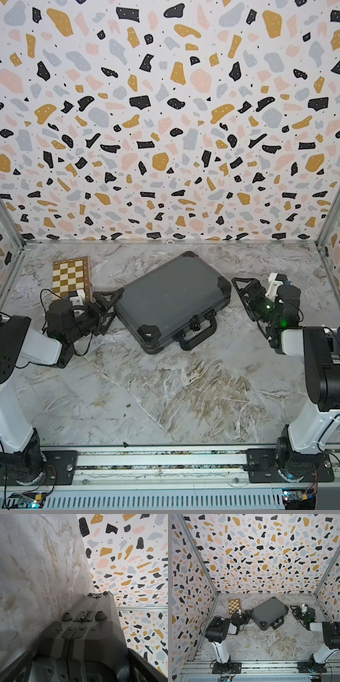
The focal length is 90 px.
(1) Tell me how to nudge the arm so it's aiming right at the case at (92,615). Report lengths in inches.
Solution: 0.8 in right, then 0.2 in up
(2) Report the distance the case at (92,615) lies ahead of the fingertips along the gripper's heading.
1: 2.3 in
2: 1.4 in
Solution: 1: 2.3 in
